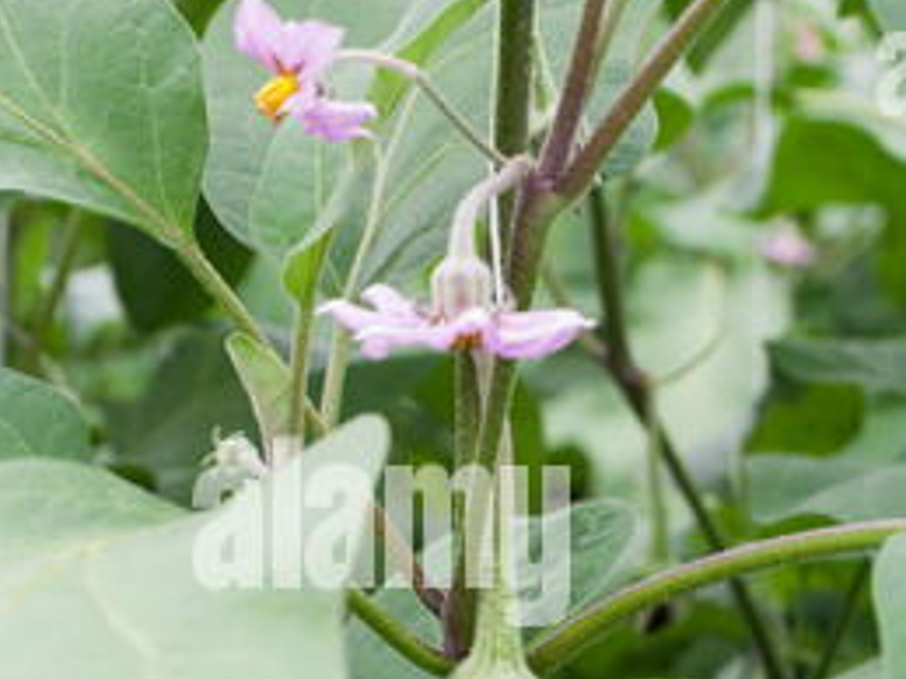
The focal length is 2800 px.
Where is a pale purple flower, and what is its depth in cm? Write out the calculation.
Position in the image: (453, 327)
Edges: (320, 309), (592, 327)
Span in pixels = √((592 - 320)² + (327 - 309)²) = 273 px
Actual span ≈ 4.1 cm
Depth = focal length · actual span / span in pixels = 2800 · 4.1 / 273 = 42.1 cm
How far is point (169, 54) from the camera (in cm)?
50.6
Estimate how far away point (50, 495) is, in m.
0.430
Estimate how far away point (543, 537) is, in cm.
54.8
